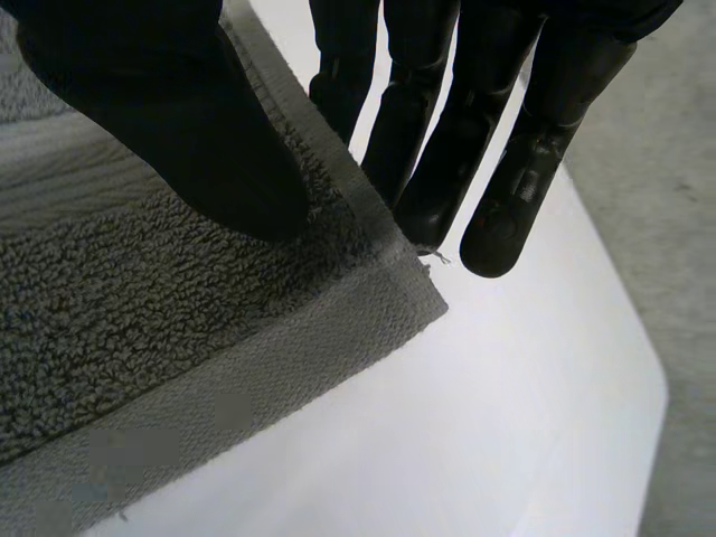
The distance from the camera to the point at <599, 331> is 51.4 cm.
The distance from the camera to the point at <590, 113> is 56.0 cm.
The distance from the camera to the point at <618, 107> is 53.9 cm.
The distance from the camera to the point at <552, 209> is 53.3 cm.
The distance from the camera to the point at <604, 220> is 58.7 cm.
The distance from the camera to the point at <648, 350> is 57.8 cm.
Looking through the camera, the point at <644, 188> is about 54.6 cm away.
The distance separating the point at <644, 188> and the point at <618, 107> is roughly 10.5 cm.
